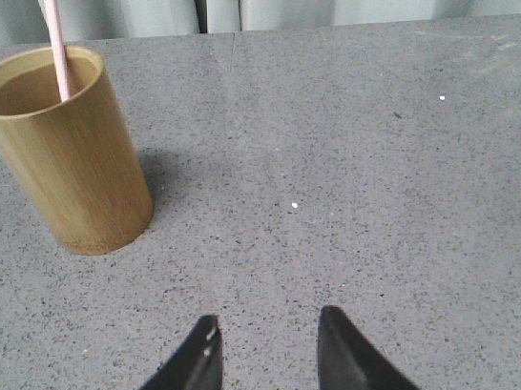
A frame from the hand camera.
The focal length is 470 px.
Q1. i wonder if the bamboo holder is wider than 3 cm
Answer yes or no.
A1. yes

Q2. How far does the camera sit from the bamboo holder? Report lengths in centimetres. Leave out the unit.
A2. 28.4

